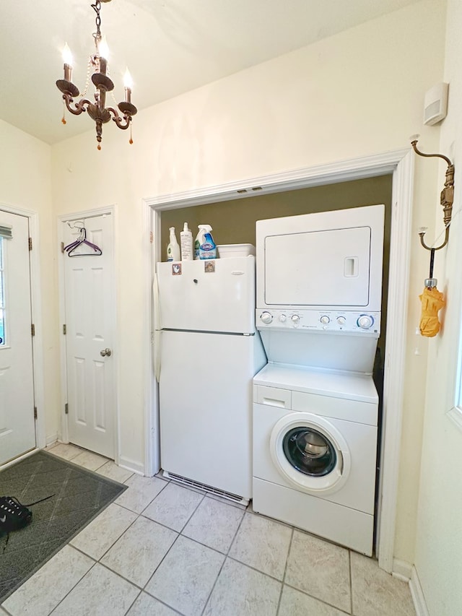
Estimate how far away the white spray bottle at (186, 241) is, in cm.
177.5
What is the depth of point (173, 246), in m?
1.828
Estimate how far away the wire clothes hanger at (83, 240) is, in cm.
213.1
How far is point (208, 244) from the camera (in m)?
1.681
